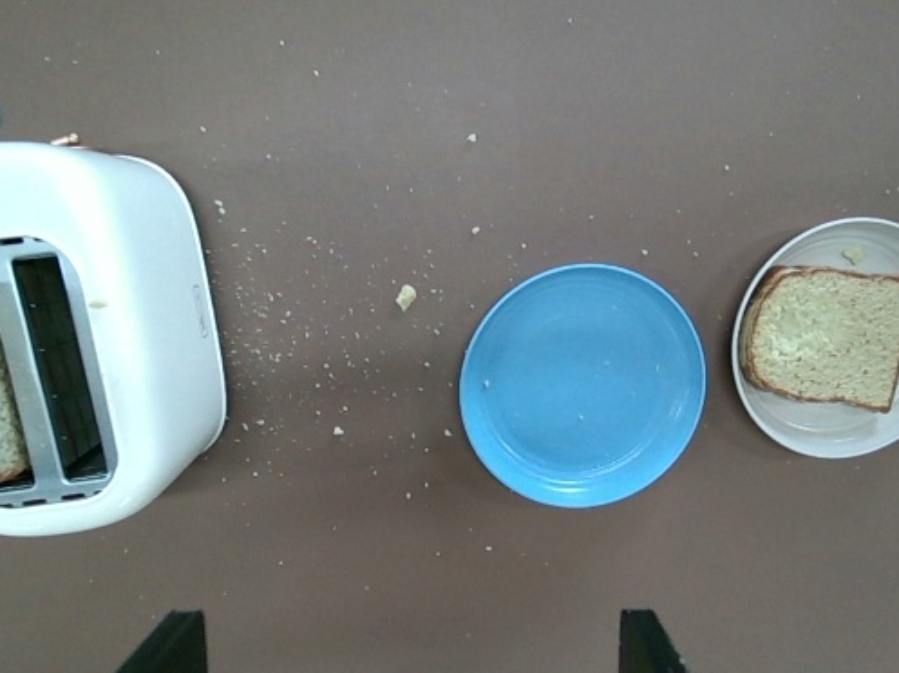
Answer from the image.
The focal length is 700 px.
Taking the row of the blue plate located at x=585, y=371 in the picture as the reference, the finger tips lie below it.
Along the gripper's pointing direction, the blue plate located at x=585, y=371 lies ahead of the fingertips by 0.410 m.
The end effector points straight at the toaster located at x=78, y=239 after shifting 0.195 m left and 0.108 m up.
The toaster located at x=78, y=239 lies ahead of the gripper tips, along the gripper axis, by 0.219 m.
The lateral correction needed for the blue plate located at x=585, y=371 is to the right.
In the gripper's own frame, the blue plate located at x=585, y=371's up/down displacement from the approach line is 0.018 m up.
